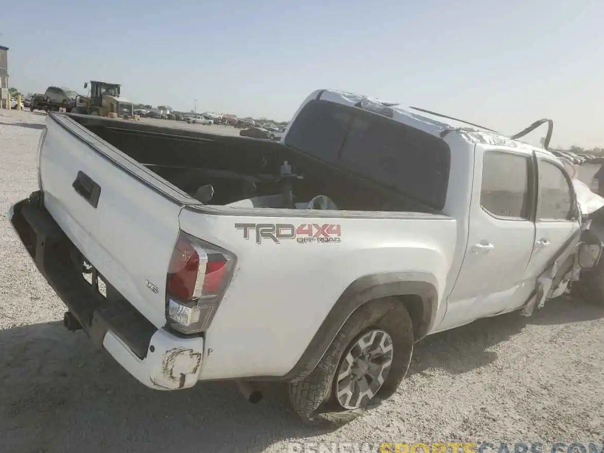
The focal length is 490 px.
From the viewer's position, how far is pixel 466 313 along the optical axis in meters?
3.79

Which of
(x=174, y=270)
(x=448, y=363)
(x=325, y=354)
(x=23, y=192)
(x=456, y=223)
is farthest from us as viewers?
(x=23, y=192)

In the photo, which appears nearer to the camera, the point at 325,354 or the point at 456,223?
the point at 325,354

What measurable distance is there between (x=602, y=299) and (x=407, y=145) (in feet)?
12.7

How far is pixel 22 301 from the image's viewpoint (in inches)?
160

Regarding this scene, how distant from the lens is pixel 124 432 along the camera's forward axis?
2.77 meters

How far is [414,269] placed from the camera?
2.94 m

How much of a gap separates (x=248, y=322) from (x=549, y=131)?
410cm

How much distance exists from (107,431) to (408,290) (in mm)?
1893

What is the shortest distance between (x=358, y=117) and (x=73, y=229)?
8.28 ft

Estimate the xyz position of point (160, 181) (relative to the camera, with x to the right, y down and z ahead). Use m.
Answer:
(-0.68, -0.22, 2.37)

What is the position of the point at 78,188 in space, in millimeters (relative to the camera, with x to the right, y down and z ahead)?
(-1269, -214, 2791)

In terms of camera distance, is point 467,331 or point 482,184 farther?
point 467,331

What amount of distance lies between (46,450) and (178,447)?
2.19 feet

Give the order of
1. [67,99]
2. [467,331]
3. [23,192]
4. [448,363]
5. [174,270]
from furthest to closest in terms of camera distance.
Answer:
[67,99] > [23,192] > [467,331] > [448,363] > [174,270]

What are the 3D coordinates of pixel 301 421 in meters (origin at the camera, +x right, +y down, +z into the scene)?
(0.00, 1.22, 3.09)

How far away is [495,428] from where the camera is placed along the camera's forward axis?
11.0 feet

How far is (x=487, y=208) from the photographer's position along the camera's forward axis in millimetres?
3592

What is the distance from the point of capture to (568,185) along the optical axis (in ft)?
15.5

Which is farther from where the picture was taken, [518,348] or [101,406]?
[518,348]

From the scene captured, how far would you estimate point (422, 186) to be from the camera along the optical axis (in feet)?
12.0

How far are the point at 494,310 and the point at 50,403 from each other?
3.34m

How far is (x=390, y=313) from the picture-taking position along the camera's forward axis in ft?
10.0
